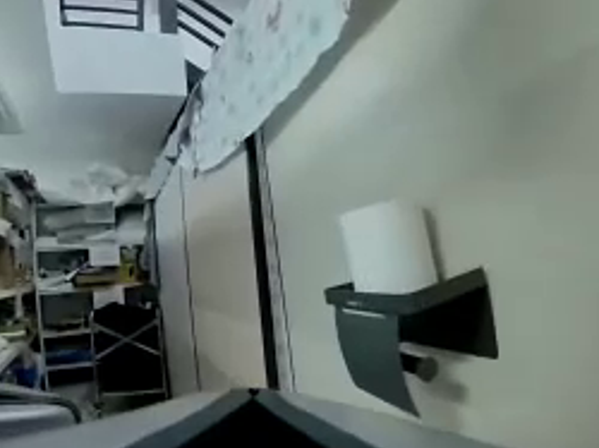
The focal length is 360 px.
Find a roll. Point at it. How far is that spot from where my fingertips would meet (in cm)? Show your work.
Where the fingertips would meet: at (238, 381), depth ≈ 10.7 cm
Roll: at (389, 247), depth ≈ 36.7 cm
Forward = object depth − fingertip depth = 36.7 − 10.7 = 26.0 cm
Right of the fingertips ≈ 14.2 cm
Down from the fingertips ≈ -1.4 cm
Distance = √(forward² + right² + down²) = √(26.0² + 14.2² + (-1.4)²) = 29.7 cm
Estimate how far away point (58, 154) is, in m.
3.246
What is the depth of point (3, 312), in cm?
236.5
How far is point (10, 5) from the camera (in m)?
1.575
